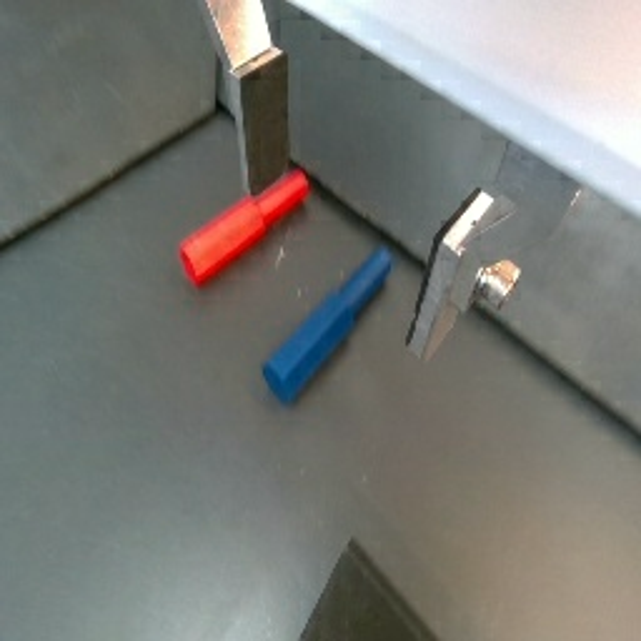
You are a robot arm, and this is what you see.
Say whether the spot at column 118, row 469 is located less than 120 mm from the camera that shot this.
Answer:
No
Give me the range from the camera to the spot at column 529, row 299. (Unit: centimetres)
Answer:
Roughly 23.4 cm from the viewpoint.
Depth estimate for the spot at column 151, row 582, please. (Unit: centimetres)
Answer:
About 17.5 cm from the camera.
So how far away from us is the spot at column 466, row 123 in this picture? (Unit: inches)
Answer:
Roughly 10.0 in from the viewpoint.
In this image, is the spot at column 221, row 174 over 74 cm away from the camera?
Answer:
No
